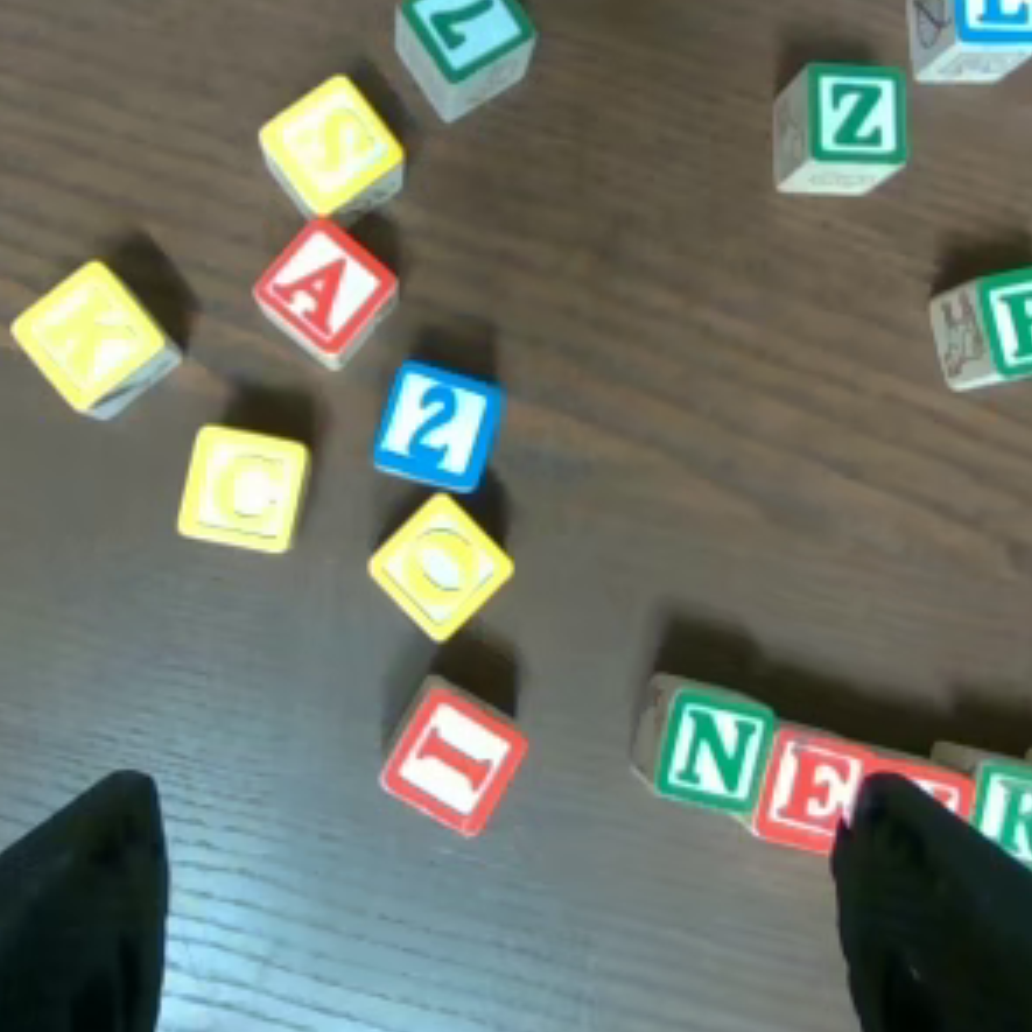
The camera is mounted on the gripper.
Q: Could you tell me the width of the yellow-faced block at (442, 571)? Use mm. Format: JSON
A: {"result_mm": 30}
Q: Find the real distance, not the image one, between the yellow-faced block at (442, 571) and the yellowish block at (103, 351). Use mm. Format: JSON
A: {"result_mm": 109}
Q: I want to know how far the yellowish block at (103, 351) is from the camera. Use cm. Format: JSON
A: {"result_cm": 30.4}
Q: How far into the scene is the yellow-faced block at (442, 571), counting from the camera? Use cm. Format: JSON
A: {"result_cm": 30.8}
